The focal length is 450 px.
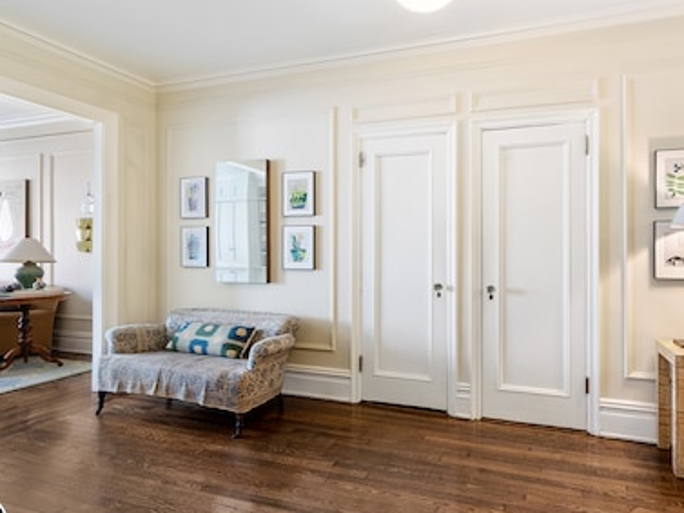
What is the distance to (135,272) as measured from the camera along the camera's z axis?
4539 millimetres

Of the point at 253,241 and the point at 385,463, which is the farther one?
the point at 253,241

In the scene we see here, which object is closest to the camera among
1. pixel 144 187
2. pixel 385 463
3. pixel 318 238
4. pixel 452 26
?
pixel 385 463

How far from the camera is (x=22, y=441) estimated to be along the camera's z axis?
325cm

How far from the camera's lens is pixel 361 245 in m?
3.68

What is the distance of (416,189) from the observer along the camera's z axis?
3455 mm

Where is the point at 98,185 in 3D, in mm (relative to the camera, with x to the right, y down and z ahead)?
(-2058, -624, 4330)

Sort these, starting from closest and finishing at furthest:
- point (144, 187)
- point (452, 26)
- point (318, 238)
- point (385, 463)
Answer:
point (385, 463) < point (452, 26) < point (318, 238) < point (144, 187)

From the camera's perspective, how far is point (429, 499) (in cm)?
220

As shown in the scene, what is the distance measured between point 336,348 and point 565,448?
1885mm

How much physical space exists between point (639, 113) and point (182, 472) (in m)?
3.57

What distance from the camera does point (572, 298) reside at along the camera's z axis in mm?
2890

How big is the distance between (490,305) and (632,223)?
3.64ft

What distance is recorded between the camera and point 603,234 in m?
2.78

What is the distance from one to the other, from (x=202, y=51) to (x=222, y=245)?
1.62 m

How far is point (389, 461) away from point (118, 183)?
3384 mm

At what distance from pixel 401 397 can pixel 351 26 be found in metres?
2.81

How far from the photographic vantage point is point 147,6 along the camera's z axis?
319cm

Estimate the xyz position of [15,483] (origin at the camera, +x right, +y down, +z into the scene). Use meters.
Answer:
(-1.67, 1.19, 2.67)

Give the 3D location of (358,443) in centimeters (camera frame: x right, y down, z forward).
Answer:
(14, 121, 291)

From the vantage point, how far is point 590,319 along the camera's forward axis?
111 inches

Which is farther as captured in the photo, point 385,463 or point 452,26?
point 452,26

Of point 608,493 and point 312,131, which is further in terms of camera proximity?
point 312,131
